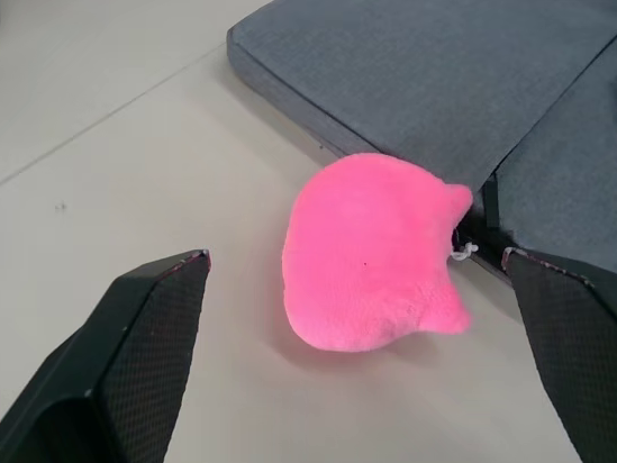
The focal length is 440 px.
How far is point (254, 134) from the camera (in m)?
0.294
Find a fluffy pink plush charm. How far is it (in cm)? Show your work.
Pixel: (373, 221)
Edges: (283, 251), (450, 254)
Span in pixels = √((450 − 283)² + (254 − 251)²) = 167 px
Physical span ≈ 7.6 cm
Distance = focal length × physical span ÷ span in pixels = 440 × 7.6 ÷ 167 = 20.0 cm
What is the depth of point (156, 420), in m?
0.071
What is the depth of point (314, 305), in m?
0.186
